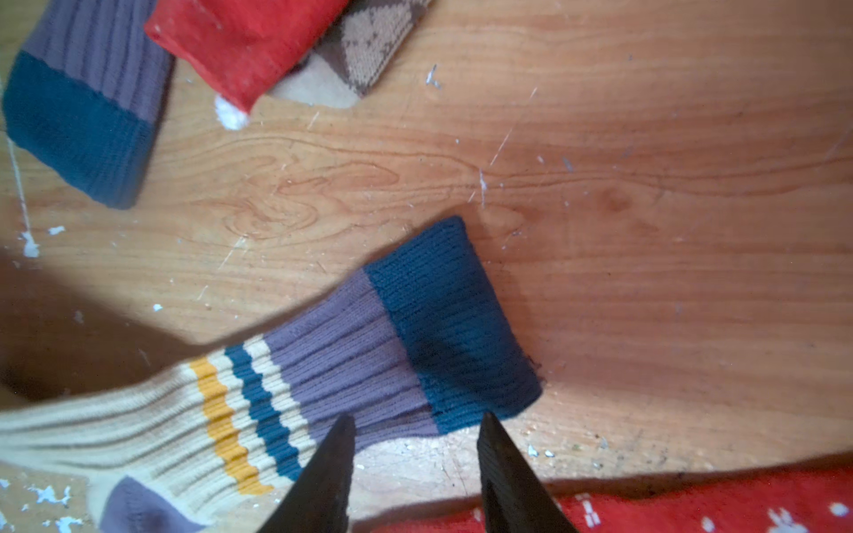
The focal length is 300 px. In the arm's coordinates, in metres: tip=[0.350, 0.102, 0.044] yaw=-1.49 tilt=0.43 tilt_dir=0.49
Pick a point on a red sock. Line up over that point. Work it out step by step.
Red sock: pixel (244, 41)
Spot straight below the gripper: (431, 391)
Error right in the picture ≈ -0.061 m
Error up in the picture ≈ 0.118 m
Picture right, in the arm's axes = (cos(yaw), sin(yaw)) = (cos(-1.49), sin(-1.49)) = (0.081, -0.997)
Picture up, in the arm's axes = (-sin(yaw), cos(yaw)) = (0.997, 0.081)
Move = error right × picture right + error up × picture up = -0.061 × (0.081, -0.997) + 0.118 × (0.997, 0.081) = (0.113, 0.070) m
New position = tip + move = (0.350, 0.102) + (0.113, 0.070) = (0.463, 0.172) m
Length of the move = √(0.113² + 0.070²) = 0.133 m
Lined up before the move (within 0.02 m)? 0.133 ≥ 0.02, so no
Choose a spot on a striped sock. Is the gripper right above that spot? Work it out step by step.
Striped sock: pixel (404, 354)
Spot straight below the gripper: (431, 391)
Error right in the picture ≈ -0.011 m
Error up in the picture ≈ 0.013 m
Picture right, in the arm's axes = (cos(yaw), sin(yaw)) = (cos(-1.49), sin(-1.49)) = (0.081, -0.997)
Picture up, in the arm's axes = (-sin(yaw), cos(yaw)) = (0.997, 0.081)
Move = error right × picture right + error up × picture up = -0.011 × (0.081, -0.997) + 0.013 × (0.997, 0.081) = (0.012, 0.012) m
New position = tip + move = (0.350, 0.102) + (0.012, 0.012) = (0.362, 0.114) m
Length of the move = √(0.012² + 0.012²) = 0.017 m
Lined up (within 0.02 m)? 0.017 < 0.02, so yes
